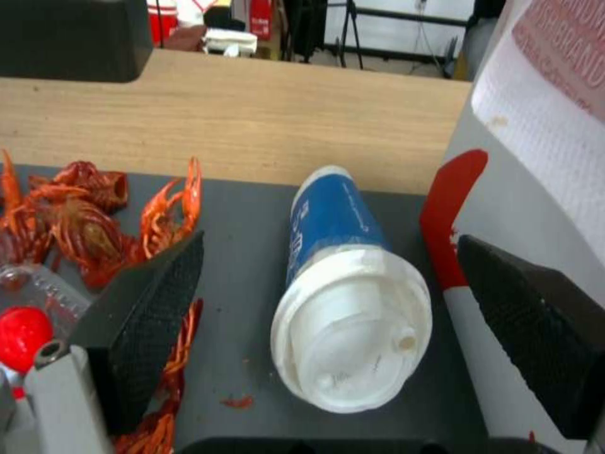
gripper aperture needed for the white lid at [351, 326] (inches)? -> About 3.2 in, judging by the image.
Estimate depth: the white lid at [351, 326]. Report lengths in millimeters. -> It's about 152 mm away.
